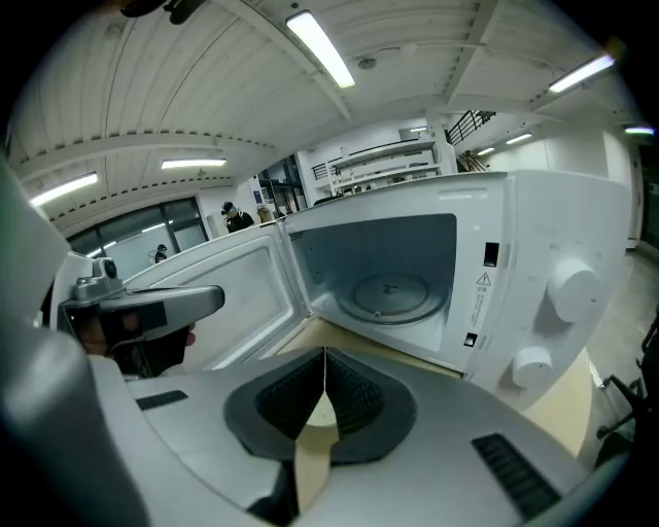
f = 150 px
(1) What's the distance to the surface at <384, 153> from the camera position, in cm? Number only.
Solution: 226.4
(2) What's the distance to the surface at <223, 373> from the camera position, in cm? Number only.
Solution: 5.8
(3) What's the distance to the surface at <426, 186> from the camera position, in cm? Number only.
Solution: 11.4
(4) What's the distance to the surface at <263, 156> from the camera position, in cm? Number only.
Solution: 315.1
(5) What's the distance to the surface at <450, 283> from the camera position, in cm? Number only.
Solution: 28.6
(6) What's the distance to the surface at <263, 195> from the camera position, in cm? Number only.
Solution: 454.7
